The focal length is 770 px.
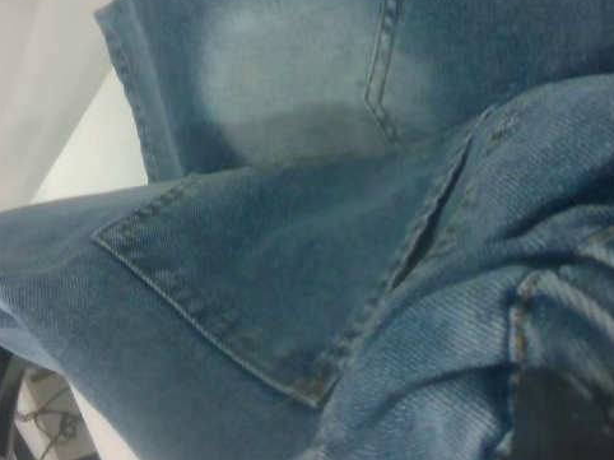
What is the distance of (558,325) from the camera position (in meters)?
0.12

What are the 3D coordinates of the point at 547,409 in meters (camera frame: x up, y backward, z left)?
(-0.025, -0.109, -0.033)

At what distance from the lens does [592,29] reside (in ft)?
0.76

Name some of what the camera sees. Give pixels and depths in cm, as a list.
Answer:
- waistband [608,335]: 11.6 cm

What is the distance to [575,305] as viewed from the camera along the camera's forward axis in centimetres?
11.9

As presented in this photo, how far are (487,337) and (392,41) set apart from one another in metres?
0.18

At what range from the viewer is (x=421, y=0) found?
269 mm

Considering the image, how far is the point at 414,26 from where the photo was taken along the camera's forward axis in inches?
10.78

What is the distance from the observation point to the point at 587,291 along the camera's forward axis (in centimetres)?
12.0

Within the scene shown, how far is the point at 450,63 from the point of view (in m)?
0.27

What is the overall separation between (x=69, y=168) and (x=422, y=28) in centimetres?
41.3

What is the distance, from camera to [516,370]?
125 mm

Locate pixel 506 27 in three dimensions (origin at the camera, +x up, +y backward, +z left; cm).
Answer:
(6.5, -24.9, -6.4)
